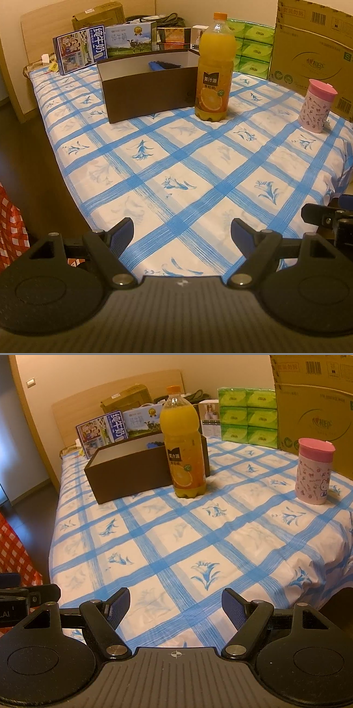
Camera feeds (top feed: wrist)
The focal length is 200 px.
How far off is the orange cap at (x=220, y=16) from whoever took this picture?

0.330 metres

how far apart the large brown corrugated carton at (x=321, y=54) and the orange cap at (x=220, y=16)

0.465 metres

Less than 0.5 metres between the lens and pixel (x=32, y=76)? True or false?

false

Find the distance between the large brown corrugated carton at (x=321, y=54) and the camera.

0.489 metres

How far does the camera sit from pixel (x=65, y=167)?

0.385 metres

